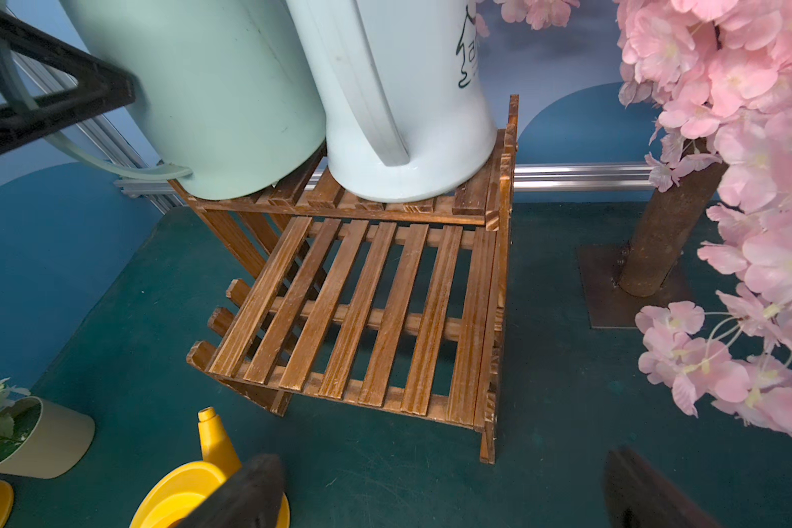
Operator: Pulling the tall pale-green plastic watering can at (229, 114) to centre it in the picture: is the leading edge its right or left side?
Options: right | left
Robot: right
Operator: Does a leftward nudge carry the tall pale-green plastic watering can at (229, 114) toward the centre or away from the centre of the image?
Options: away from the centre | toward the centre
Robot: away from the centre
